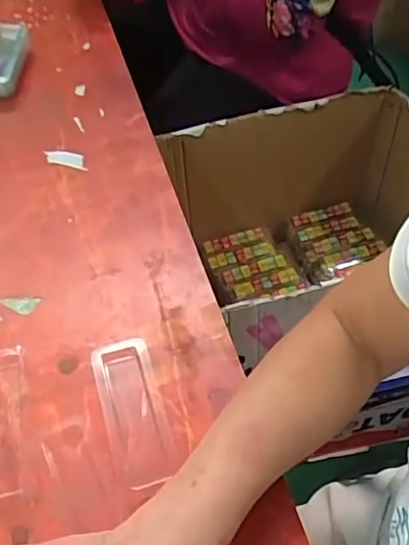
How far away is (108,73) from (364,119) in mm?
441

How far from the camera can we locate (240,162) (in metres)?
0.974

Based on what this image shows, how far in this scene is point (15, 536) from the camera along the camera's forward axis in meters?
0.377

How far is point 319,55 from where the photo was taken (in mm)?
987

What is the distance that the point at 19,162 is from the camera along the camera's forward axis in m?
0.669

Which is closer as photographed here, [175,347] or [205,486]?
[205,486]

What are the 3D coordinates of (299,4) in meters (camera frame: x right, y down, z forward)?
(0.142, -0.391, 0.866)

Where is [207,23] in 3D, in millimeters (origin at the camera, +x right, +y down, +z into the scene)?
(7, -388, 926)

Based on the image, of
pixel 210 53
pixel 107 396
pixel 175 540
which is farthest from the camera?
pixel 210 53

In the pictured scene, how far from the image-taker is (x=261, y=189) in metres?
1.038

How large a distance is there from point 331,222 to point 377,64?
1.050 ft

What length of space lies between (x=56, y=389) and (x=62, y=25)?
62.0 centimetres

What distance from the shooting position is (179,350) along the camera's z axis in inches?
18.86

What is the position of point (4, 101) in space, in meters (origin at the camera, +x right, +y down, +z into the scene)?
(-0.253, -0.213, 0.745)

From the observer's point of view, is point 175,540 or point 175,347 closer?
point 175,540

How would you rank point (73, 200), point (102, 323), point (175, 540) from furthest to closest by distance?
point (73, 200) → point (102, 323) → point (175, 540)

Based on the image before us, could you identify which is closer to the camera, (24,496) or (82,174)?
(24,496)

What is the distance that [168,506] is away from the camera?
32.4 cm

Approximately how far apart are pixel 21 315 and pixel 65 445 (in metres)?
0.143

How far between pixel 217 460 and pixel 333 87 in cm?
93.0

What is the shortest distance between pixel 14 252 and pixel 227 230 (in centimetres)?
56.9

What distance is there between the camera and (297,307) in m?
0.681

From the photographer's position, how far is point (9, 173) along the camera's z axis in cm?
65.4
